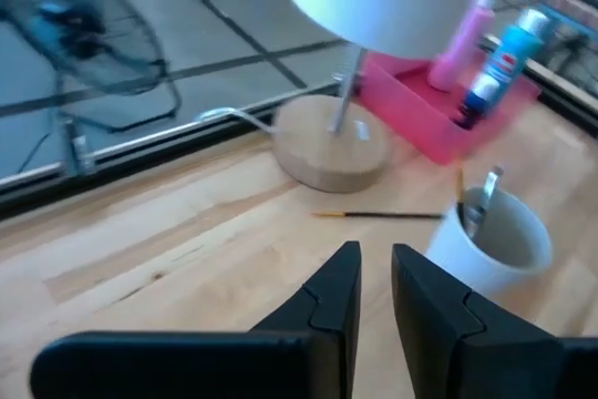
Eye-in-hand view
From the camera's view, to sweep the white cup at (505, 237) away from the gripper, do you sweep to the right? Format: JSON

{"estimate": "yes"}

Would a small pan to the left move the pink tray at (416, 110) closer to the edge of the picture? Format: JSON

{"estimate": "yes"}

